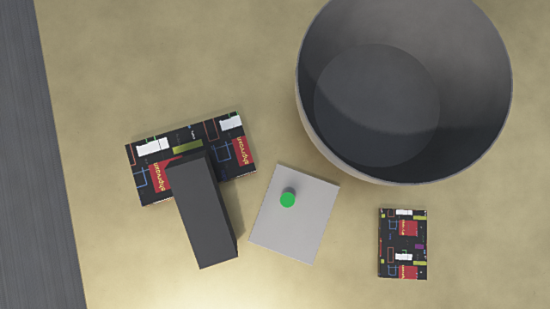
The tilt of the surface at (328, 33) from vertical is 18°.
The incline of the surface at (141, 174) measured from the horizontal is 0°.
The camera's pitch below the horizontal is 82°.
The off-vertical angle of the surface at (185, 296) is 90°.
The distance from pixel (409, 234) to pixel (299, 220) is 12.5 cm.
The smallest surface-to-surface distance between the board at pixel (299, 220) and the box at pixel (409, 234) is 5.1 cm.
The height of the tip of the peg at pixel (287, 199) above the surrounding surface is 1.2 cm.
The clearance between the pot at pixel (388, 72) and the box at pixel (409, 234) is 3.7 cm.
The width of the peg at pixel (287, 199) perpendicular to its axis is 1.7 cm.
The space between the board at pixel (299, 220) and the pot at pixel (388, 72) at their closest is 2.5 cm.
